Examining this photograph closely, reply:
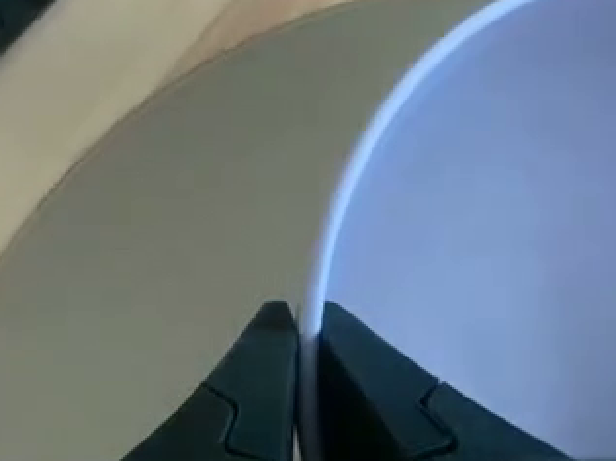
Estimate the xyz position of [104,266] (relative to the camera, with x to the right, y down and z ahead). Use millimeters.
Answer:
(-68, 12, 206)

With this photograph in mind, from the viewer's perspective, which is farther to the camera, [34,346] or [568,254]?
[34,346]

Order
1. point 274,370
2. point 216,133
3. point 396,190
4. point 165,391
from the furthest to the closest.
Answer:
point 216,133, point 165,391, point 396,190, point 274,370

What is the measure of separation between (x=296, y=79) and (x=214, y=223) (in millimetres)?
63

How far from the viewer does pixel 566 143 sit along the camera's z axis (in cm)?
13.1

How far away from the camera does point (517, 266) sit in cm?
13.6

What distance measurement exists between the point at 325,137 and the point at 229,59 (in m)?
0.05

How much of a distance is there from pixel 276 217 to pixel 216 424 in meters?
0.15

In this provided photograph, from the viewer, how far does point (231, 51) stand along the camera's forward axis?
0.784ft

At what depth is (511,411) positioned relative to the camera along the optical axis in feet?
0.45

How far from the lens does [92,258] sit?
0.680 ft

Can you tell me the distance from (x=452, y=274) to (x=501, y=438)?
0.223 ft

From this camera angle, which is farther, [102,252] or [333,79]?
[333,79]

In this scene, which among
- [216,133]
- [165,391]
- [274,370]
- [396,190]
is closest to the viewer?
[274,370]

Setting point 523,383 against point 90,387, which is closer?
point 523,383

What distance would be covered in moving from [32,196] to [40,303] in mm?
41

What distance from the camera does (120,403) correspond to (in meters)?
0.19

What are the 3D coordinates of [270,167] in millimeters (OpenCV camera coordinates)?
(-13, -22, 219)

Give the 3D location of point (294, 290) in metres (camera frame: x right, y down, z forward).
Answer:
(-0.005, 0.019, 0.202)

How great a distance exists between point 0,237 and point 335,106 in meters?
0.13

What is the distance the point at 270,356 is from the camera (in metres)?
0.08

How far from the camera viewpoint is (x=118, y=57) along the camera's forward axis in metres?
0.24

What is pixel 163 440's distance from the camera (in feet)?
0.20
